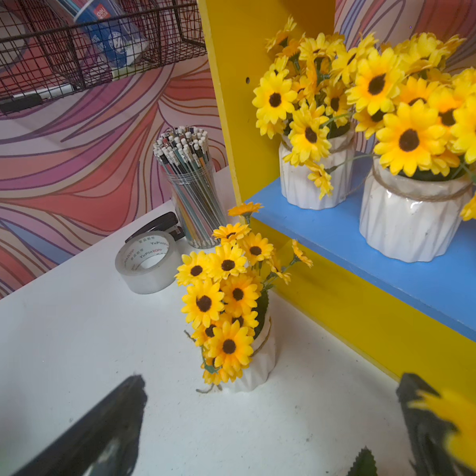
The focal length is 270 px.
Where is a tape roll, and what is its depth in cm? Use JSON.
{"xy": [156, 243], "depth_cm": 49.6}
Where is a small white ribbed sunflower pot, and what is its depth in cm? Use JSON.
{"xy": [301, 192], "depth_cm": 32.0}
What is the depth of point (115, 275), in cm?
48.2
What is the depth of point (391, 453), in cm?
27.9
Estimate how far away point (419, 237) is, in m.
0.240
